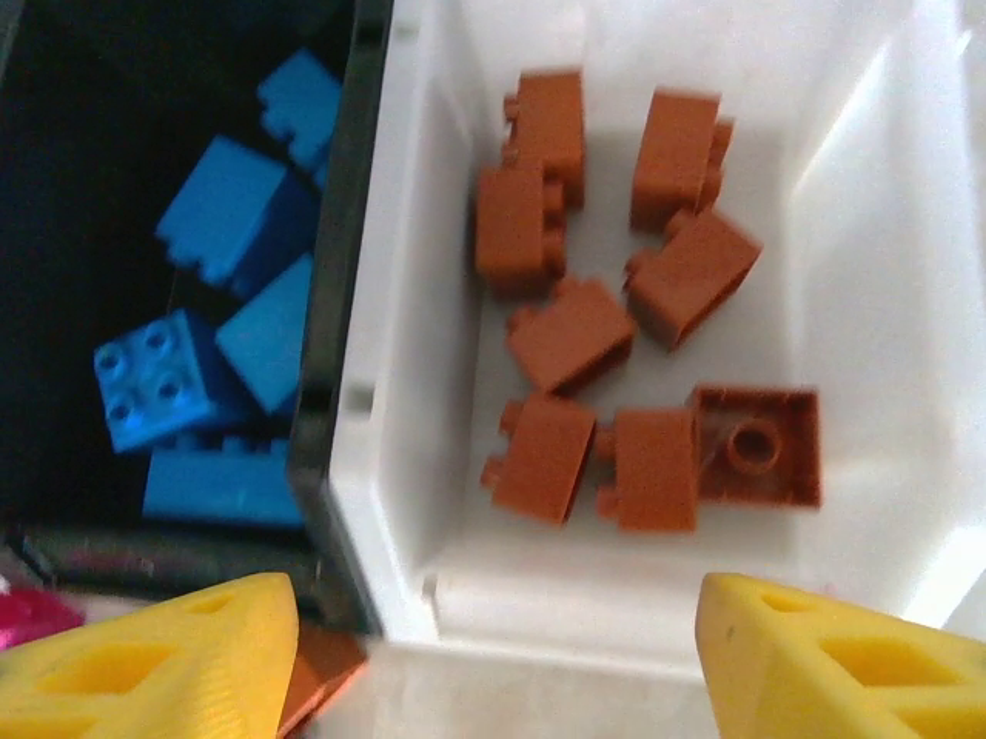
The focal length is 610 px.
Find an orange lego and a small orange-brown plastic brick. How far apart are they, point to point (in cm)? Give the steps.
Orange lego: pixel (686, 134), depth ≈ 17.2 cm
Small orange-brown plastic brick: pixel (549, 430), depth ≈ 16.0 cm
Offset in the image plane ≈ 9.3 cm
Depth offset = 17.2 − 16.0 = 1.2 cm
Distance = √(offset in the image plane² + depth offset²) = √(9.3² + 1.2²) = 9.4 cm
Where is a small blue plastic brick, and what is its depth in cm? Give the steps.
Location: (241, 219)
Opposite edges: (205, 280), (281, 164)
Size in pixels = √((281 − 205)² + (280 − 164)²) = 139 px
Real size ≈ 4.5 cm
Depth = focal length × real size / size in pixels = 610 × 4.5 / 139 = 19.7 cm
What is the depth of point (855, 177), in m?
0.141
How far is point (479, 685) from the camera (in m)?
0.182
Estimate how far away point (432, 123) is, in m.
0.144
